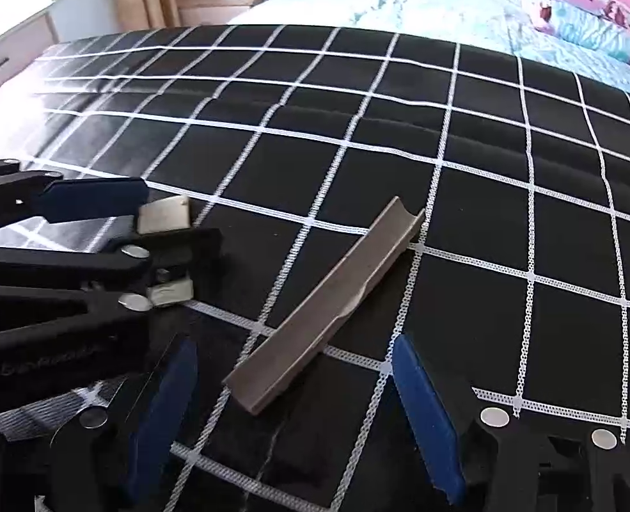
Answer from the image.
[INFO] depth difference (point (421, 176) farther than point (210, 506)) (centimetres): 7.6
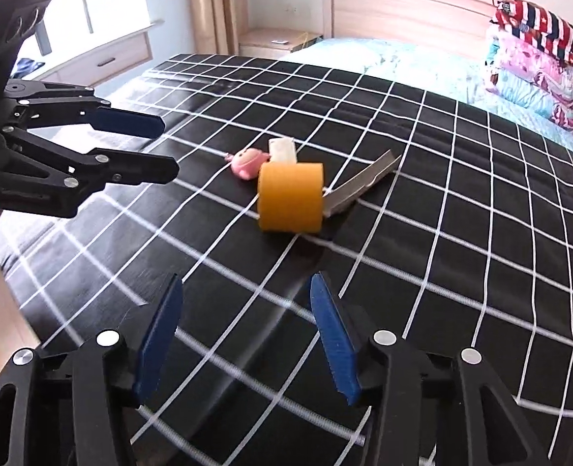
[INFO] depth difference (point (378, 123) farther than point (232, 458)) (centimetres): 18.5
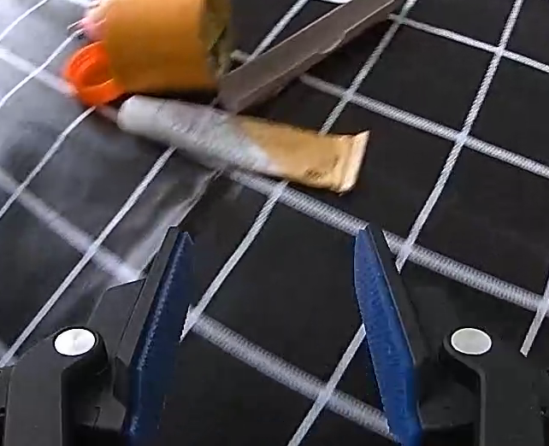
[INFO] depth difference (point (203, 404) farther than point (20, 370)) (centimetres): 7.9
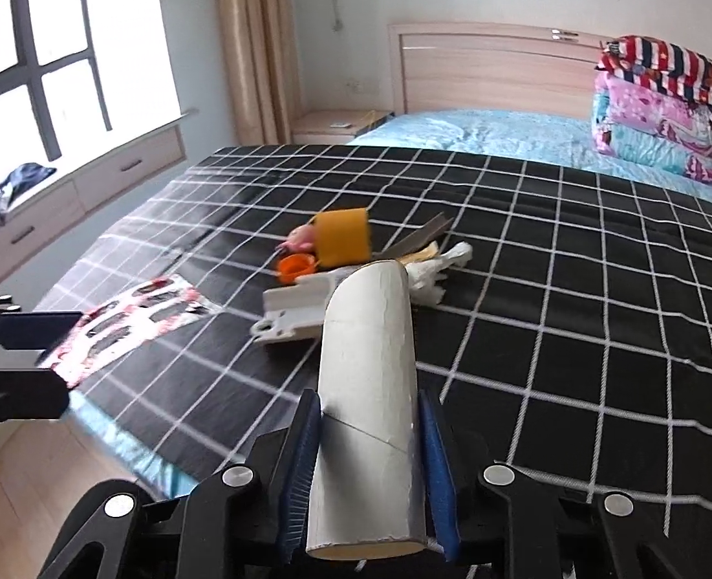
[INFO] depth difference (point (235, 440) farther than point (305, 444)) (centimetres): 12.2
